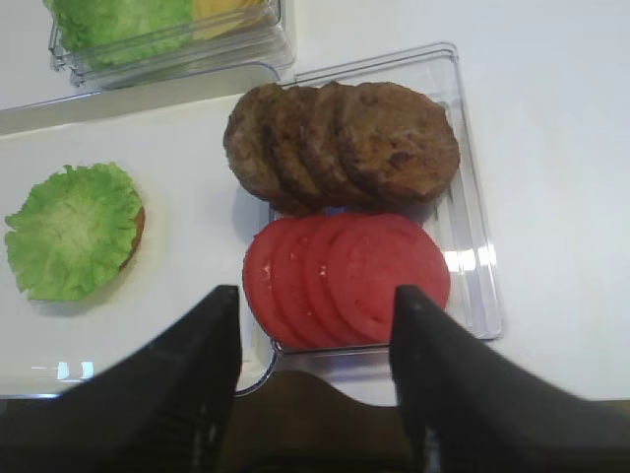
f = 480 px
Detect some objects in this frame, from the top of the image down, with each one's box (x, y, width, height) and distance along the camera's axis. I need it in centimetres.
- clear plastic tray: [48, 0, 246, 92], 37.6 cm
- green lettuce leaf: [44, 0, 149, 68], 39.8 cm
- clear plastic tray: [284, 43, 217, 312], 32.7 cm
- white tray: [0, 66, 277, 331], 37.9 cm
- brown meat patty: [302, 82, 71, 124], 29.6 cm
- brown meat patty: [339, 83, 121, 122], 31.2 cm
- brown meat patty: [223, 84, 86, 131], 29.4 cm
- brown meat patty: [264, 87, 65, 122], 30.5 cm
- green lettuce leaf: [5, 164, 137, 137], 38.3 cm
- brown meat patty: [119, 207, 27, 64], 38.2 cm
- red tomato slice: [304, 212, 71, 133], 28.5 cm
- red tomato slice: [328, 214, 123, 128], 29.7 cm
- red tomato slice: [272, 215, 70, 133], 28.9 cm
- red tomato slice: [243, 218, 68, 131], 27.9 cm

